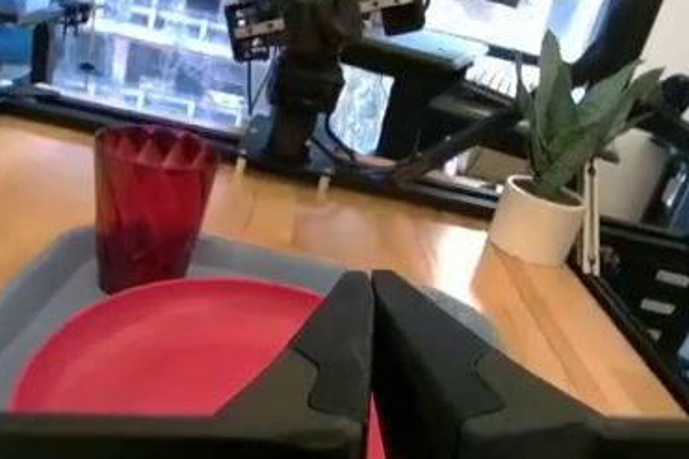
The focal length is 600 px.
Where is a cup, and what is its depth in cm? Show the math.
Position in the image: (143, 246)
Endpoints: (97, 209), (205, 209)
Size in the image = 205 - 97 = 108 px
True size ≈ 7.8 cm
Depth = focal length · true size / size in the image = 600 · 7.8 / 108 = 43.3 cm
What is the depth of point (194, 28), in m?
3.32
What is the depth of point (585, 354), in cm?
54.1
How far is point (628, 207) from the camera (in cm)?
323.4
